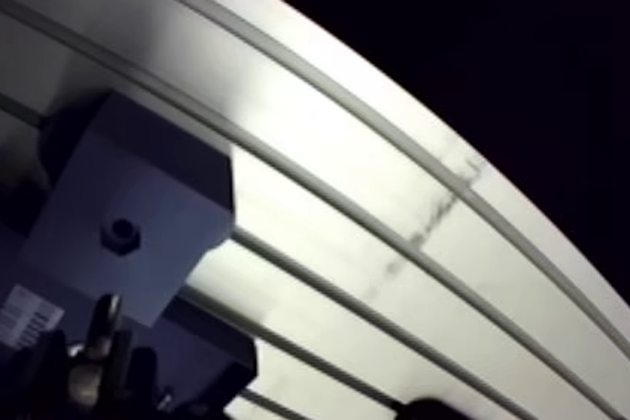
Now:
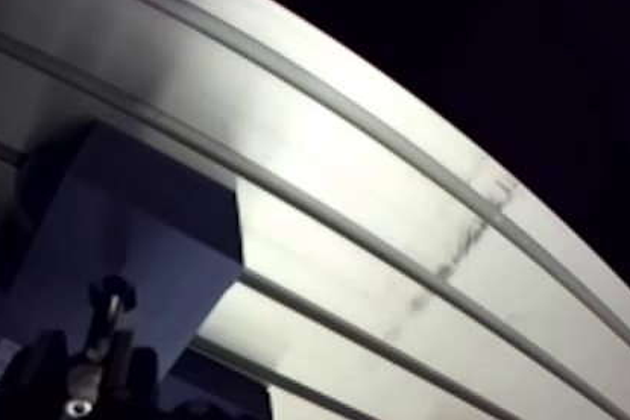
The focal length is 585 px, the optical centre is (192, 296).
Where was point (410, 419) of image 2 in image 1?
[387, 380]
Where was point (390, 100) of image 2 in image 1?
[371, 83]
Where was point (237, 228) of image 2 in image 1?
[231, 190]
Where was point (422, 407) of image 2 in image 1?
[398, 368]
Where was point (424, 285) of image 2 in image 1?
[399, 252]
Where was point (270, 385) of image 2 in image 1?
[257, 338]
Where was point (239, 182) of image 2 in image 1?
[234, 150]
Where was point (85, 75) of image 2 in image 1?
[104, 50]
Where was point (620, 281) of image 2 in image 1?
[585, 260]
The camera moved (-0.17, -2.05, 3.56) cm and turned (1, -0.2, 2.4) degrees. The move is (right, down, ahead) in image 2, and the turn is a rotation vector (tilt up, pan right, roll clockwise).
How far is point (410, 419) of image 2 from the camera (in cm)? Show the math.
In image 1: (387, 380)
Lens distortion: too large to triangulate
Estimated depth ≈ 35.6 cm
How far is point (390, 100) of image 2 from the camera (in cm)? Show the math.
In image 1: (371, 83)
Lens distortion: too large to triangulate
Estimated depth ≈ 24.7 cm
